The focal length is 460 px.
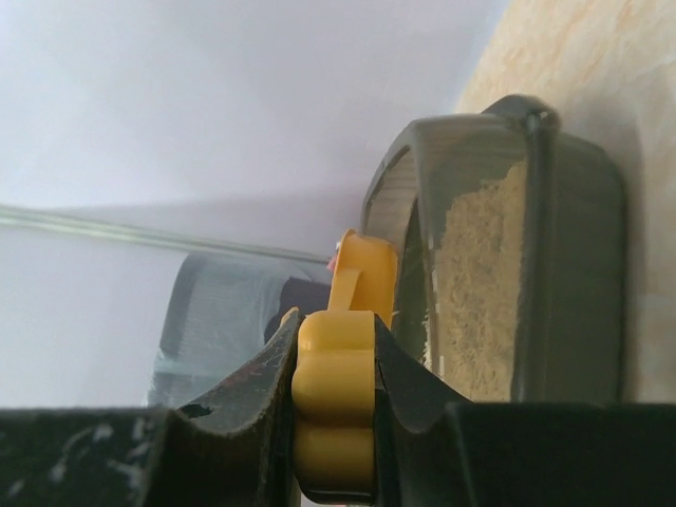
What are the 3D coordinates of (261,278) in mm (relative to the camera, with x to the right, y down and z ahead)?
(-90, 30, 543)

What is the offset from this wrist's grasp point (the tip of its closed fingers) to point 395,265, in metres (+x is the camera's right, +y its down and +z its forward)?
(0.028, -0.015, 0.080)

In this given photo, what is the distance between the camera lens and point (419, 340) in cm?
43.1

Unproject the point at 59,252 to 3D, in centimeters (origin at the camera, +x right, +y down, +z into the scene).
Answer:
(-65.2, -0.1, 108.4)

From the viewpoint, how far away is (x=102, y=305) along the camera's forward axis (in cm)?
105.0

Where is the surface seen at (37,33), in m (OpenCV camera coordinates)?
(-0.398, -0.292, 0.614)

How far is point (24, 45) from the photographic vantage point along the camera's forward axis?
636 millimetres

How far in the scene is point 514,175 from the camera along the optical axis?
8.50 inches

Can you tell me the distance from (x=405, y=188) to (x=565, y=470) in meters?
0.371

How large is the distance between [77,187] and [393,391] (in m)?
1.053

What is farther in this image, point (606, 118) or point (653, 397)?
point (606, 118)

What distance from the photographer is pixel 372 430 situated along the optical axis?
3.87 inches

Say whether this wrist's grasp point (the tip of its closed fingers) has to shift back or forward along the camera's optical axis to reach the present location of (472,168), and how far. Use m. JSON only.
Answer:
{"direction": "forward", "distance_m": 0.070}

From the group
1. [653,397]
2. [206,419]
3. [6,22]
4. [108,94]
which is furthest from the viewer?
[108,94]

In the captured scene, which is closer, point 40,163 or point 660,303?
point 660,303

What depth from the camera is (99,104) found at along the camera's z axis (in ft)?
2.384

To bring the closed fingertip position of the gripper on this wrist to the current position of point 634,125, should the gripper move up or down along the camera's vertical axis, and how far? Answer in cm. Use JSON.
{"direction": "up", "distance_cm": 9.0}

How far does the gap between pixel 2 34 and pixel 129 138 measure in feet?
0.727

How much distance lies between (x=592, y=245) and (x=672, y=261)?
0.109ft

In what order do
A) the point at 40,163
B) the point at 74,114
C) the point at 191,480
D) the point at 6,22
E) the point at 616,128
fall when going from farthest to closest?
1. the point at 40,163
2. the point at 74,114
3. the point at 6,22
4. the point at 616,128
5. the point at 191,480

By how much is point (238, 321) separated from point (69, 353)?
700 mm

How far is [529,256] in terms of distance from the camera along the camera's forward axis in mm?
200

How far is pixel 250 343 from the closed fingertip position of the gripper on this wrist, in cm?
36.4

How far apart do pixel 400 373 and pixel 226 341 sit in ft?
1.399

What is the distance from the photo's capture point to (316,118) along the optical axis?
0.704 meters

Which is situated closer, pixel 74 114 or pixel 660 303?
pixel 660 303

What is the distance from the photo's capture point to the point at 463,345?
20.3 cm
